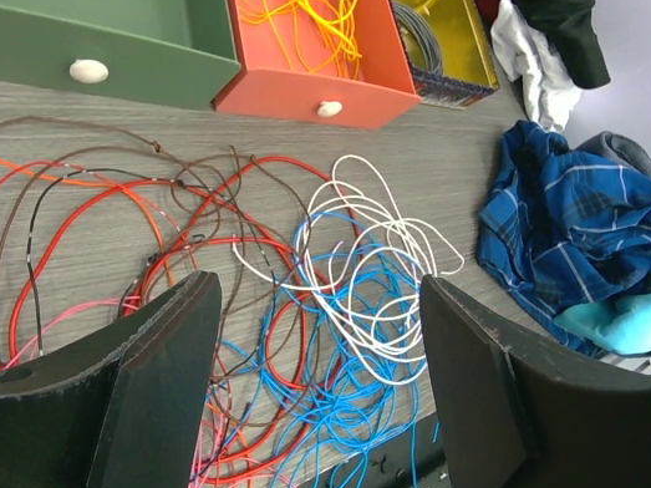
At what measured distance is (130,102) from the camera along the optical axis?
1.126ft

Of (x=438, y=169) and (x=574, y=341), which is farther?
(x=574, y=341)

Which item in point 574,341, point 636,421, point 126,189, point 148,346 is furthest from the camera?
point 574,341

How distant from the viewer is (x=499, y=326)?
100 millimetres

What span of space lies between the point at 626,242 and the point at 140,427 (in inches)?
23.43

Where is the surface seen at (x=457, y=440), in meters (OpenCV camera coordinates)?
(0.029, 0.044, 0.109)

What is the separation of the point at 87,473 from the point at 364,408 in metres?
0.345

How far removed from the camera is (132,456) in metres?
0.084

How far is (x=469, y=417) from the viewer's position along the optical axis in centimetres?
10.1

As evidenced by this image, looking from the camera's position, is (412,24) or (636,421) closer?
(636,421)

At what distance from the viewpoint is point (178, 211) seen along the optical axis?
1.128ft

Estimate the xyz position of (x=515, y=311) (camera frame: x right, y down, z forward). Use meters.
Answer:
(0.220, 0.078, 0.564)

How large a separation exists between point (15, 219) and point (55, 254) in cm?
2.9

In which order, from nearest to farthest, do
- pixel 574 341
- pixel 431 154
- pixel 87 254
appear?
pixel 87 254, pixel 431 154, pixel 574 341

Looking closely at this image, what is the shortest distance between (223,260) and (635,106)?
67.2 centimetres

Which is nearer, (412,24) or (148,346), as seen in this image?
(148,346)

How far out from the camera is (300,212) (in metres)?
0.410

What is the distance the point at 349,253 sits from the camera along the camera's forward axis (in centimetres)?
42.6

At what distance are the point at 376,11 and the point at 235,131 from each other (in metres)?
0.218

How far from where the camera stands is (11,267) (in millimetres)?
274

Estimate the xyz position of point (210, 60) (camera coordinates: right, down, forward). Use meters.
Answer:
(-0.075, -0.121, 0.317)

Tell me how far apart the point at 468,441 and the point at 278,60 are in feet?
1.330

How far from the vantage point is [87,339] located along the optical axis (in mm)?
94
